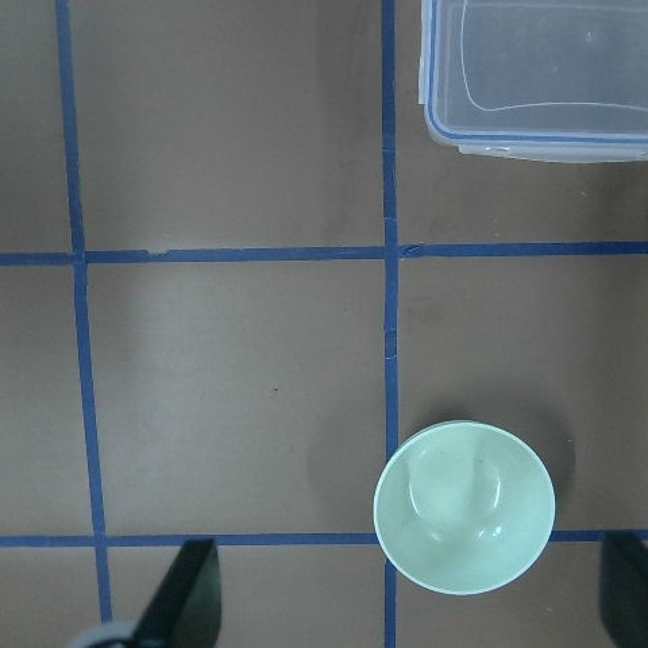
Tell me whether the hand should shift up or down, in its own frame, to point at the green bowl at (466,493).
Go down.
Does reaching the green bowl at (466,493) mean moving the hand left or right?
Right for the green bowl.
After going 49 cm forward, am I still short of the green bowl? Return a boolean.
False
